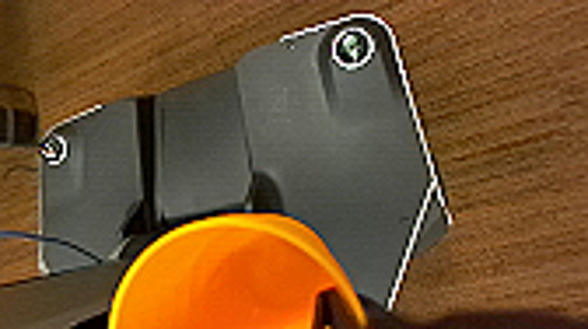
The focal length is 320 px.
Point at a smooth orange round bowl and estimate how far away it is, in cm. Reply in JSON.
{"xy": [236, 271], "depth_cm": 15.4}
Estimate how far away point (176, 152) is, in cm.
54.1
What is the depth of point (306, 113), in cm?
43.8
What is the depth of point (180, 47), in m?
0.75
